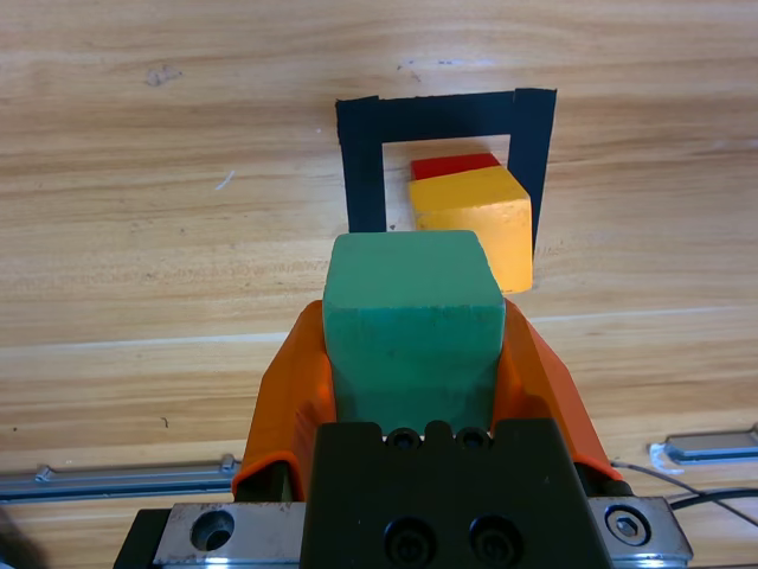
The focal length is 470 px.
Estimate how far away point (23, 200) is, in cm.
23.5
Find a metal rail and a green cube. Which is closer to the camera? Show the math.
Metal rail: at (113, 480), depth ≈ 33.3 cm
Green cube: at (411, 321), depth ≈ 10.4 cm
Compare the depths: 10.4 < 33.3
Closer: green cube
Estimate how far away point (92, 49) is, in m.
0.201
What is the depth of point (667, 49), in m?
0.207
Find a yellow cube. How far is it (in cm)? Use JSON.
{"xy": [474, 218], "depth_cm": 16.1}
